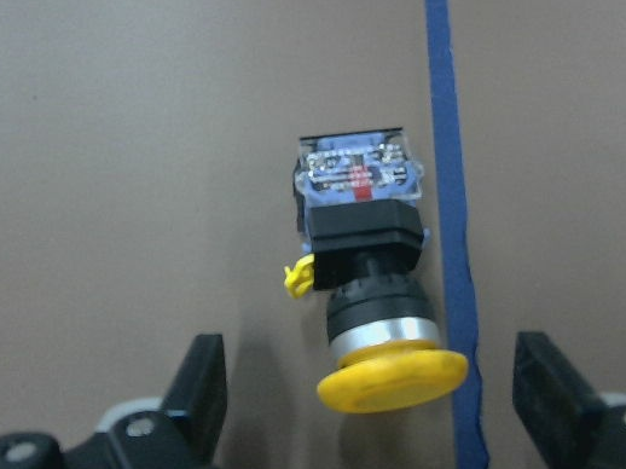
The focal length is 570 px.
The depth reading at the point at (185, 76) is 210 millimetres.
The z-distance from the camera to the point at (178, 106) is 204 millimetres.
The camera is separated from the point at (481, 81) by 211 millimetres.
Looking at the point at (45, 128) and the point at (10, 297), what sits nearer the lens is the point at (10, 297).
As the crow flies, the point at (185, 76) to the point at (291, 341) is 108 millimetres.
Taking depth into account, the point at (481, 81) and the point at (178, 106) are 113 millimetres apart.
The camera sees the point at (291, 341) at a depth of 168 millimetres.
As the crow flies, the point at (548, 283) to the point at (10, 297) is 165 millimetres.
